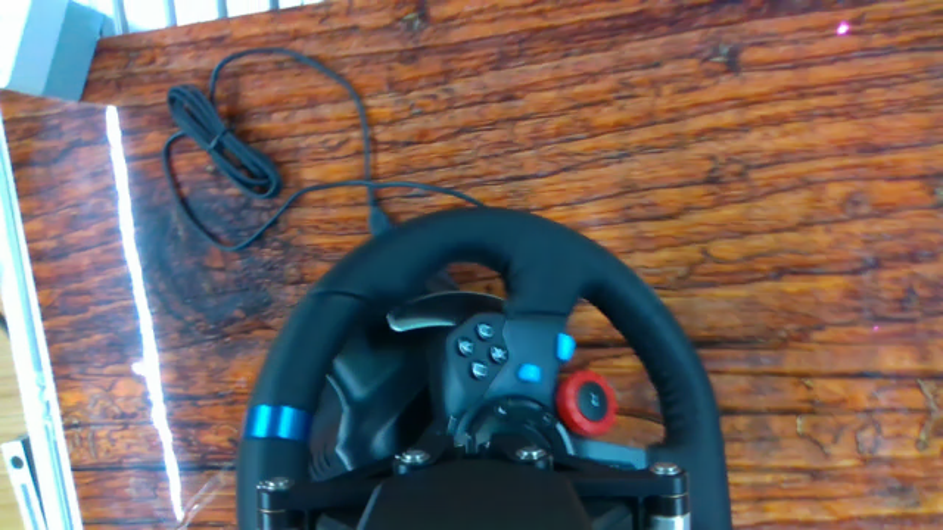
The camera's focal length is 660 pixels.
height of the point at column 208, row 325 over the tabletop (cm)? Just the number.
0.0
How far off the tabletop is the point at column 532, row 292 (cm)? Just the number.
12.6
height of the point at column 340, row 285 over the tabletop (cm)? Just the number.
19.6
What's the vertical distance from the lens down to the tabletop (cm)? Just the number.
49.1
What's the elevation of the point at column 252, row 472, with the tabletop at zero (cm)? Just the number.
24.8
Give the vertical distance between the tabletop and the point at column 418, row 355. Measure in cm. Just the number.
12.1
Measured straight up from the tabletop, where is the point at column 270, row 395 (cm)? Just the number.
23.4
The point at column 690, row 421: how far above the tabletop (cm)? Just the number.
10.2
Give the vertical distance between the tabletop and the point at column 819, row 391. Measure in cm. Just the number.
0.0
